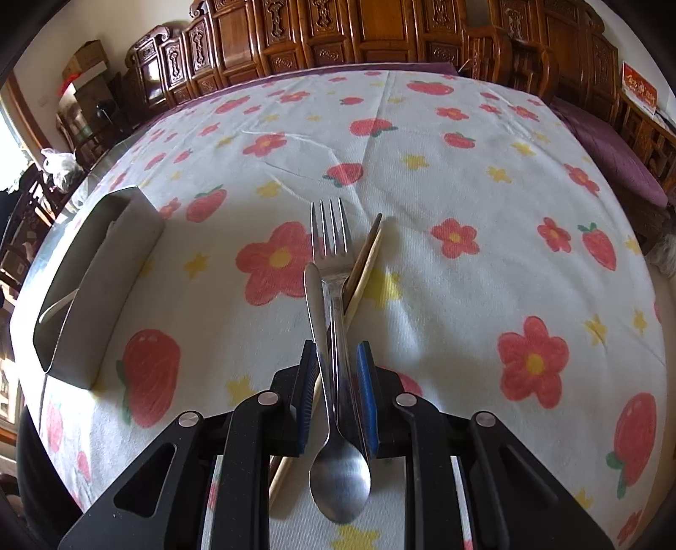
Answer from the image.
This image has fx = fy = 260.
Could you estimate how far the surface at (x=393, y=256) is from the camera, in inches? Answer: 6.5 inches
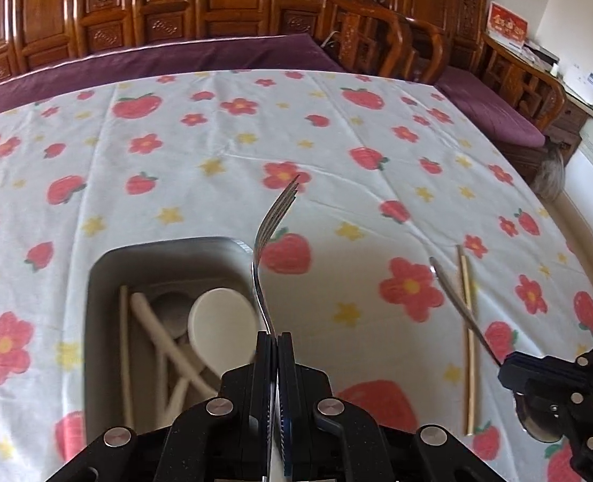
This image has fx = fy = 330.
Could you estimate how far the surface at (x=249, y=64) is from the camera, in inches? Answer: 32.5 inches
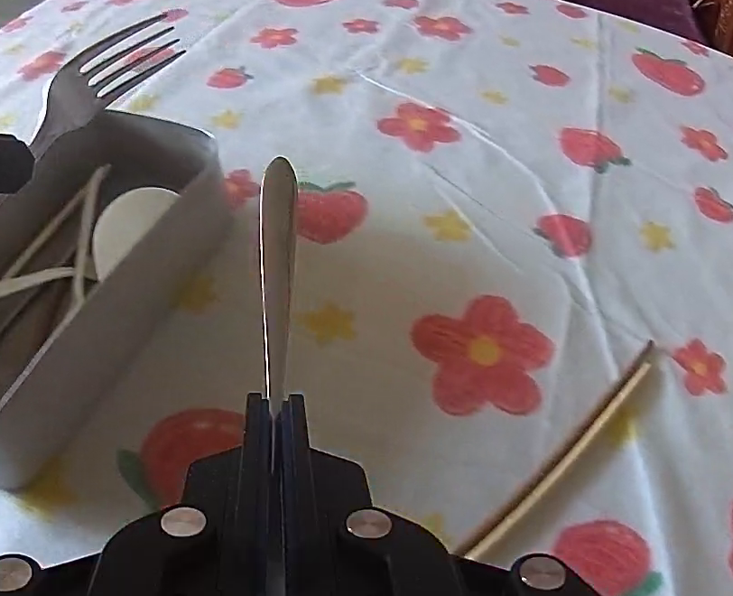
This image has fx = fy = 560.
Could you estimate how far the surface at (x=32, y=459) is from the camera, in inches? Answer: 7.9 inches
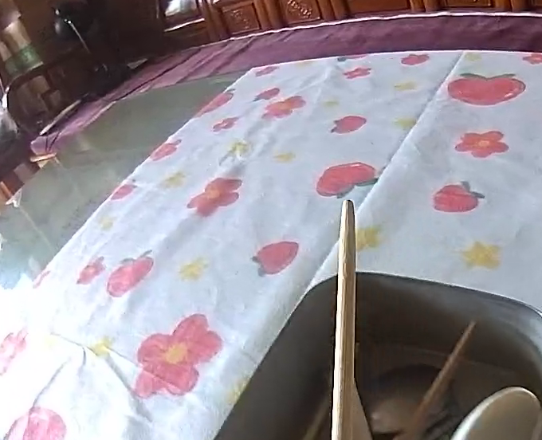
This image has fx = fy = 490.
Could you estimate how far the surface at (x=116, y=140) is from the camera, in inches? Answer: 29.5 inches
